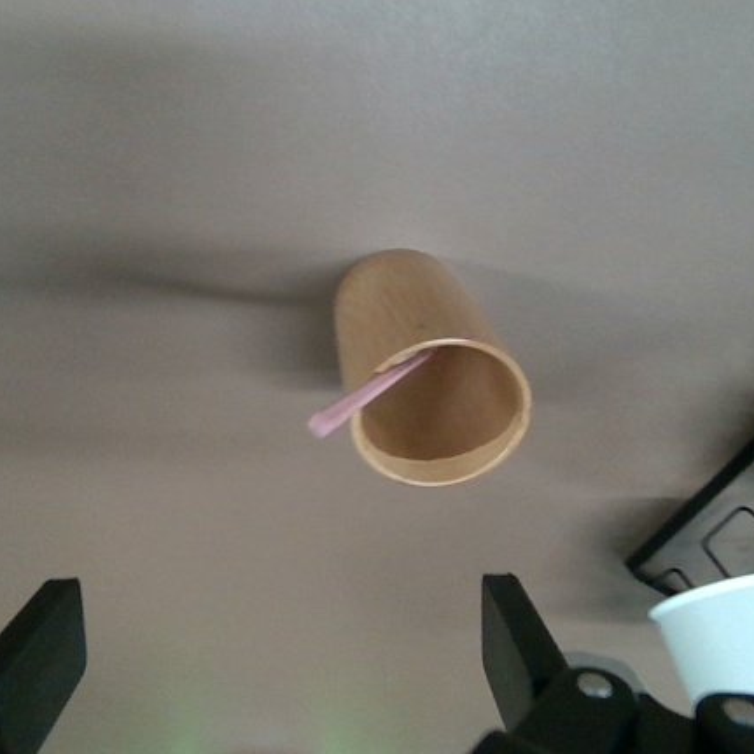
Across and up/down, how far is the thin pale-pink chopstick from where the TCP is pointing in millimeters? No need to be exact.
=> It needs 11 mm right and 5 mm up.
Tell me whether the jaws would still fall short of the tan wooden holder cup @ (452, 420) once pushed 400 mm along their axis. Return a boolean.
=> False
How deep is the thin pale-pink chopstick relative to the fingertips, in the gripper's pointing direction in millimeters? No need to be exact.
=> 144 mm.
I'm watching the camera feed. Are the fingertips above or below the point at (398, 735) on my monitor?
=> The fingertips appear above the point at (398, 735) in the photo.
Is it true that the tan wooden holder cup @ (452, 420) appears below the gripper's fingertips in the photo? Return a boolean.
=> False.
